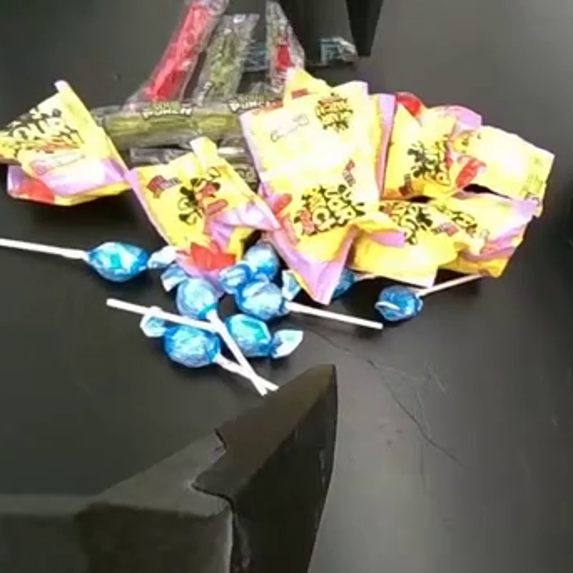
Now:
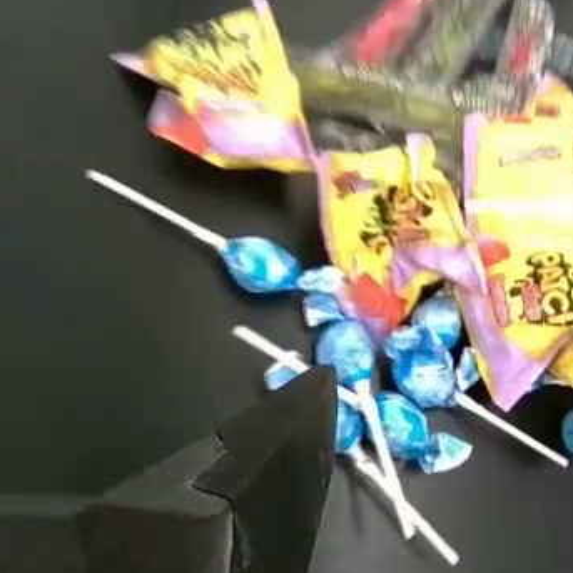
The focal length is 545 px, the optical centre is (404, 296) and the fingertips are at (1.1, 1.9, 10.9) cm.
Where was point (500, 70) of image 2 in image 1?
[270, 75]
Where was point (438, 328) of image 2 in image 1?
[258, 263]
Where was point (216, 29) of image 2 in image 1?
[35, 114]
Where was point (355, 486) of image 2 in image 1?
[226, 382]
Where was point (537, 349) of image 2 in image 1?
[328, 254]
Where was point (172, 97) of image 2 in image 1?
[18, 169]
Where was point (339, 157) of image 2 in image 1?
[145, 170]
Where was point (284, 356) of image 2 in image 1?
[149, 311]
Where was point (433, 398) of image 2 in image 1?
[267, 309]
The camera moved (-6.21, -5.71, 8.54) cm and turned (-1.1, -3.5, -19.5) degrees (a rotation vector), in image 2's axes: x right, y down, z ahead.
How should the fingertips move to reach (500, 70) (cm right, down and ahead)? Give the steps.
In image 1: (270, 75)
Lens distortion: small
Corrected for the turn = (270, 75) rotated by (1.1, 3.5, 19.5) degrees = (386, 38)
Shift in x = 386 - 500 = -114 px
Pixels from centre = 386 - 404 = -18 px
Depth = (focal length · move right - pixels from centre · move ahead) / shift = (545 · (-6.21) - (-18) · 8.54) / (-114) = (-3384.45 - (-153.72)) / (-114) = -3230.73 / (-114) = 28.3 cm
Right of the camera = (x - centre x) · depth / focal length = (500 - 404) · 28.3 / 545 = 5.0 cm
Down from the camera = (y - centre y) · depth / focal length = (70 - 296) · 28.3 / 545 = -11.7 cm
Offset = (right, down, depth) - fingertips = (5.0, -11.7, 28.3) - (1.1, 1.9, 10.9) = (3.9, -13.6, 17.4) cm
Would closing now pinch that exact spot? no
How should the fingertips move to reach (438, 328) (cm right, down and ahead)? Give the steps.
In image 1: (258, 263)
Lens distortion: small
Corrected for the turn = (258, 263) rotated by (1.1, 3.5, 19.5) degrees = (313, 212)
Shift in x = 313 - 438 = -125 px
Pixels from centre = 313 - 404 = -91 px
Depth = (focal length · move right - pixels from centre · move ahead) / shift = (545 · (-6.21) - (-91) · 8.54) / (-125) = (-3384.45 - (-777.14)) / (-125) = -2607.31 / (-125) = 20.9 cm
Right of the camera = (x - centre x) · depth / focal length = (438 - 404) · 20.9 / 545 = 1.3 cm
Down from the camera = (y - centre y) · depth / focal length = (328 - 296) · 20.9 / 545 = 1.2 cm
Offset = (right, down, depth) - fingertips = (1.3, 1.2, 20.9) - (1.1, 1.9, 10.9) = (0.2, -0.7, 10.0) cm
Would closing now pinch that exact spot? no
